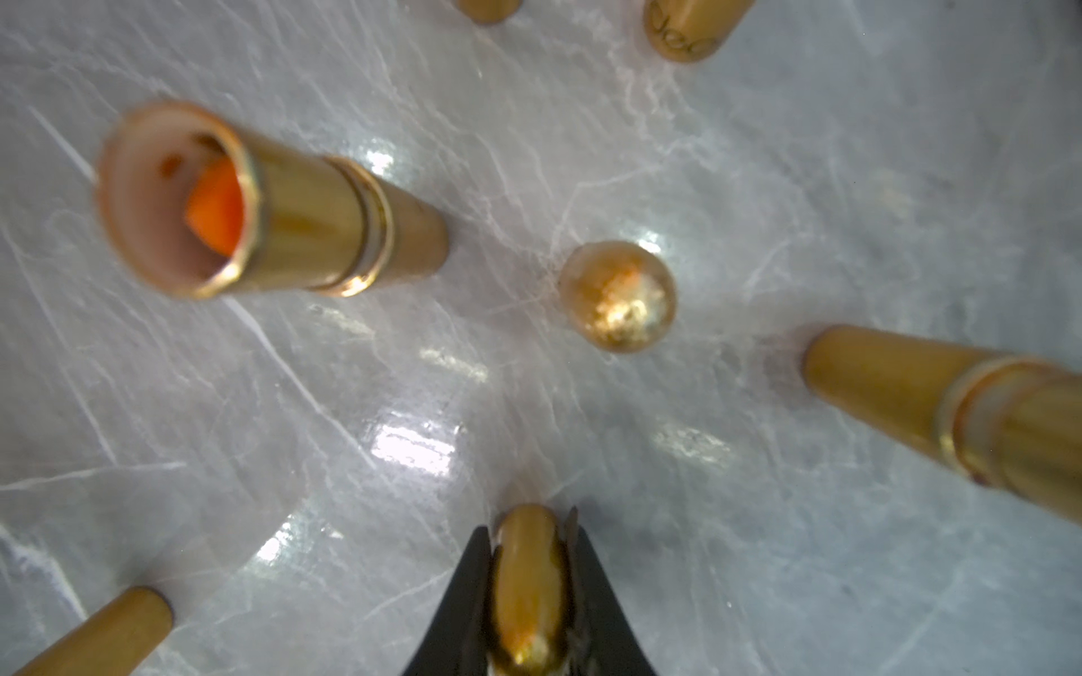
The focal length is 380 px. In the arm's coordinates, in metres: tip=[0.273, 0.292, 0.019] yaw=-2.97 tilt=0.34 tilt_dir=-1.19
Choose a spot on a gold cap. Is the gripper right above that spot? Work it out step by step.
Gold cap: at (530, 585)
Going straight down, the gripper lands at: (532, 546)
Error right in the image ~ 0.002 m
Error up in the image ~ 0.004 m
Image right, in the arm's axes = (cos(yaw), sin(yaw)) = (cos(-2.97), sin(-2.97)) = (-0.985, -0.171)
Image up, in the arm's axes = (-sin(yaw), cos(yaw)) = (0.171, -0.985)
Move = error right * image right + error up * image up = 0.002 * (-0.985, -0.171) + 0.004 * (0.171, -0.985) = (-0.001, -0.004) m
New position = tip + move = (0.273, 0.292) + (-0.001, -0.004) = (0.272, 0.288) m
Distance to move = sqrt((-0.001)**2 + (-0.004)**2) = 0.004 m
Lined up (within 0.02 m)? 0.004 < 0.02, so yes
